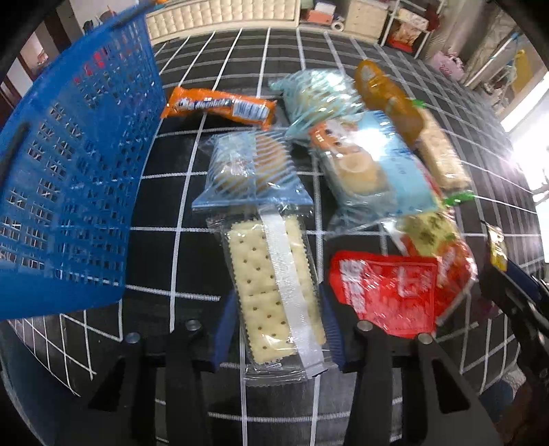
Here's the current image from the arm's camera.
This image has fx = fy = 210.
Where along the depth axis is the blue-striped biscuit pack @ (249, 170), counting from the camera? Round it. 11 cm
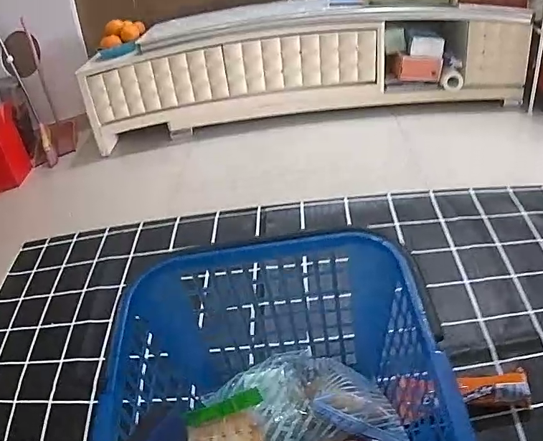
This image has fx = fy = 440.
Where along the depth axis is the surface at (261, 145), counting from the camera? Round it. 154 cm
